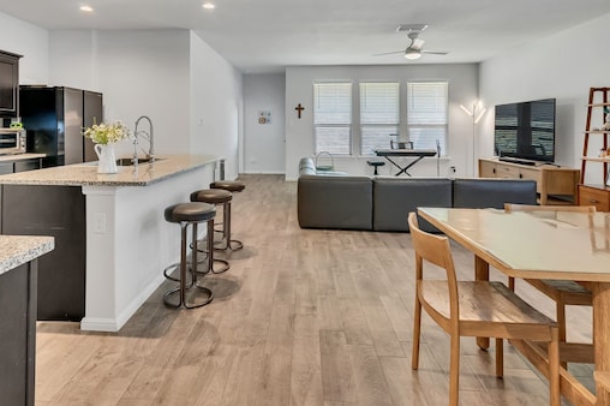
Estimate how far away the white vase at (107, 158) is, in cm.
281.2
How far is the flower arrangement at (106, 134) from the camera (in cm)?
280.1
